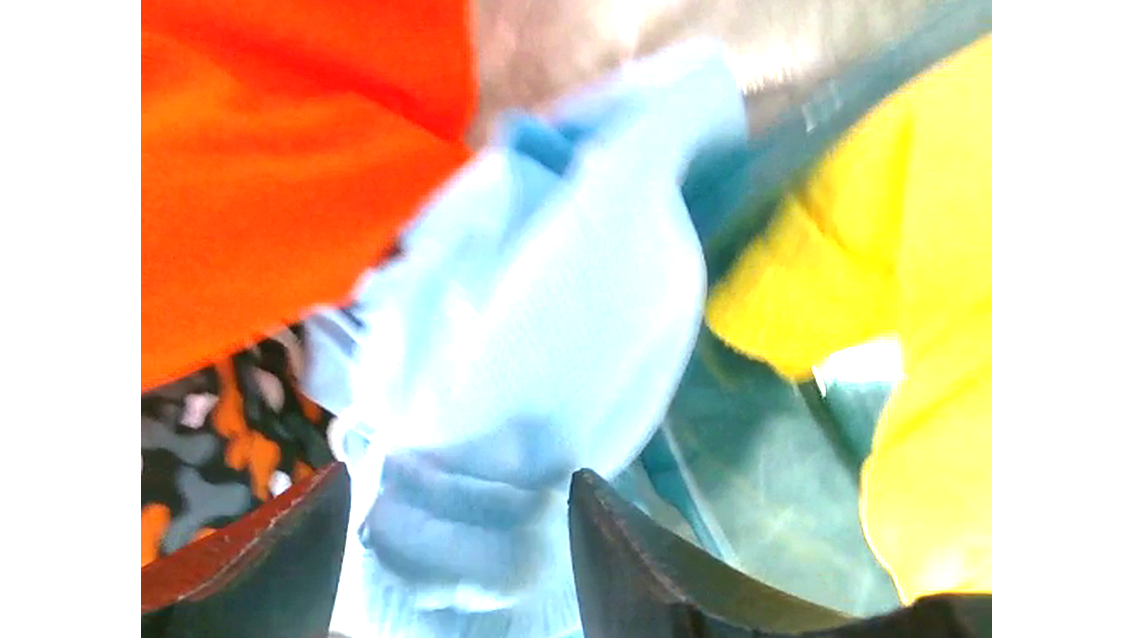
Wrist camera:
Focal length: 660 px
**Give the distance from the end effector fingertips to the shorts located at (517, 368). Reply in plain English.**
Distance from the fingertips to the shorts located at (517, 368): 2.9 cm.

